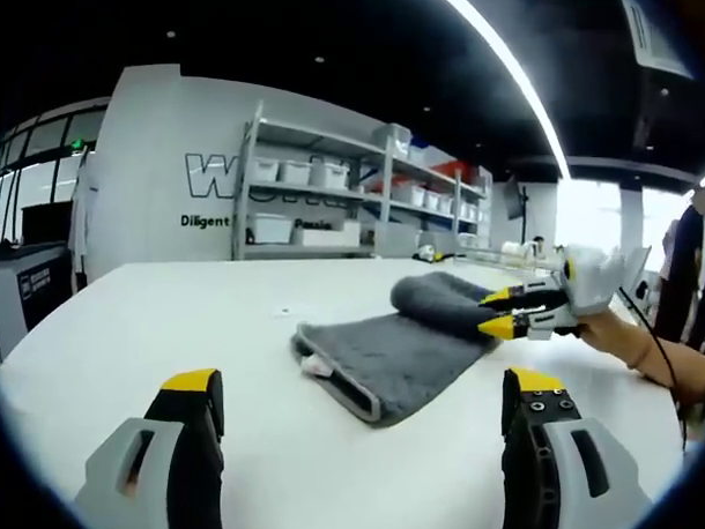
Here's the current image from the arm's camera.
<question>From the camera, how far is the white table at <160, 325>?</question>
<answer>0.27 m.</answer>
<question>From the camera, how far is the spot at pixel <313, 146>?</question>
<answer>2.54 m.</answer>
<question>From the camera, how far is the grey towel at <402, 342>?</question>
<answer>0.29 m.</answer>
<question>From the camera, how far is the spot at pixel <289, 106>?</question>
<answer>2.45 m.</answer>
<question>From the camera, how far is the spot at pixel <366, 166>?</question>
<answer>3.18 m.</answer>
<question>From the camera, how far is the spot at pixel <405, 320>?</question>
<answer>0.38 m.</answer>
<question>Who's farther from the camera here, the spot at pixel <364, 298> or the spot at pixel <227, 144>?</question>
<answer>The spot at pixel <227, 144>.</answer>
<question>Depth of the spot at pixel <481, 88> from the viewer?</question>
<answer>2.08 m.</answer>
